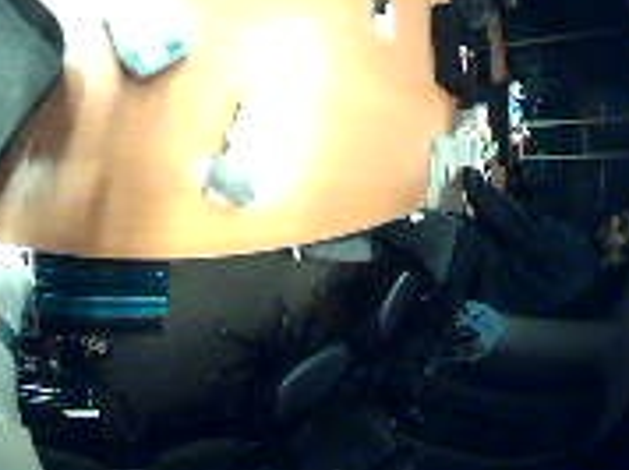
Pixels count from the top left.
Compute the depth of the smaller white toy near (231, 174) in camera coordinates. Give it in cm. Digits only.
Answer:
37.7
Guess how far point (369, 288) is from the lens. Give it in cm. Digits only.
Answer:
283.3
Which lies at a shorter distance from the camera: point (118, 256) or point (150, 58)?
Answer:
point (150, 58)
